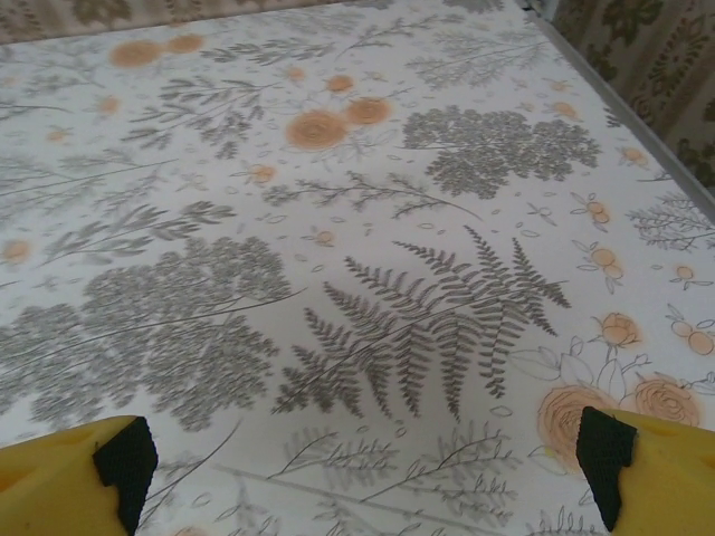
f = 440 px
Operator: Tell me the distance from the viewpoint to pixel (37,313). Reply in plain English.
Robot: The camera is 22.4 centimetres from pixel (37,313).
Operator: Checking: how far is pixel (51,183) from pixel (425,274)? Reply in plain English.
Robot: It comes to 24.1 centimetres.
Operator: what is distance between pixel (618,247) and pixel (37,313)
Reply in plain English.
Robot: Just about 31.8 centimetres.
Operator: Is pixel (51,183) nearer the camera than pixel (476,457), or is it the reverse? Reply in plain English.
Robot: Pixel (476,457) is closer to the camera.
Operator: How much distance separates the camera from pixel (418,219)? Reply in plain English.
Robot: I'd estimate 25.8 centimetres.
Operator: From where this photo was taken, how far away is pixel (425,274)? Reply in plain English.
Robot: Its depth is about 23.7 centimetres.
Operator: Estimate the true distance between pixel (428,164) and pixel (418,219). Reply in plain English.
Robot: Roughly 4.7 centimetres in a straight line.
